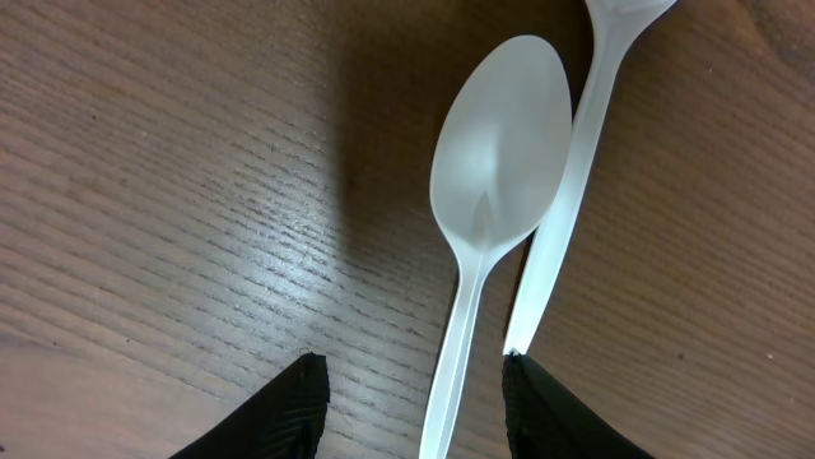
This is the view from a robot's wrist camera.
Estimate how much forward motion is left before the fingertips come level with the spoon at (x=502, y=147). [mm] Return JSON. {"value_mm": 47}
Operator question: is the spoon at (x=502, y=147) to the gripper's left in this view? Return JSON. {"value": false}
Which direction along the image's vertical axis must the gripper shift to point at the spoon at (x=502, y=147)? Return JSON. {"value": "up"}
